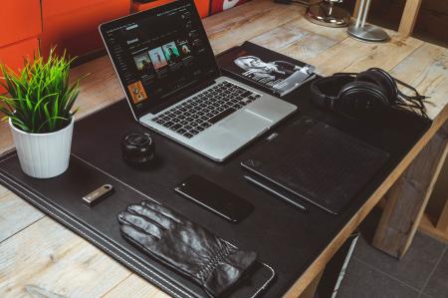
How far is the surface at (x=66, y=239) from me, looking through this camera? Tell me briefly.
Maybe 1.41 m.

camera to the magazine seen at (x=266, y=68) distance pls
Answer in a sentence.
The magazine seen at (x=266, y=68) sits about 1.96 m away.

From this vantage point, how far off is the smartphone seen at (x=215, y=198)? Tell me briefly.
Maybe 1.49 m.

